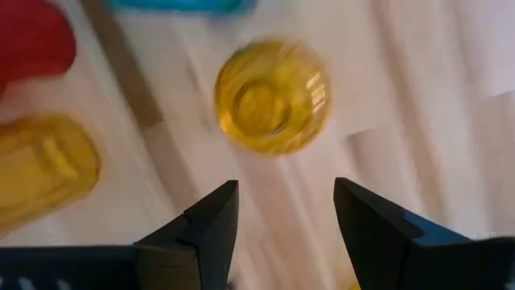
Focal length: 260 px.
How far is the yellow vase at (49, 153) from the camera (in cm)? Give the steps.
True span: about 6.4 cm
Endpoints: (49, 115), (49, 210)
Span in pixels = 210 - 115 = 95 px
Depth = focal length * true span / span in pixels = 260 * 6.4 / 95 = 17.5 cm
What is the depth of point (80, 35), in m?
0.170
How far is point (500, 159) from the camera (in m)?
0.191
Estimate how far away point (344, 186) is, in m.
0.094
